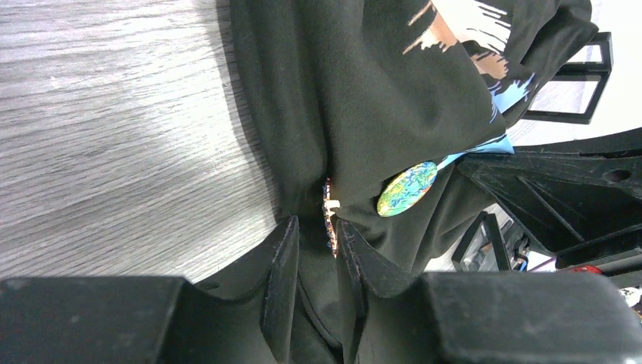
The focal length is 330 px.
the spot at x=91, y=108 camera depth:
10.9 cm
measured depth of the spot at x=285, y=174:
15.1 cm
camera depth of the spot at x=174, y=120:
12.7 cm
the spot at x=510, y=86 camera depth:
20.6 cm
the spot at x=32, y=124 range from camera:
9.9 cm
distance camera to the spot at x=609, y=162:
16.4 cm
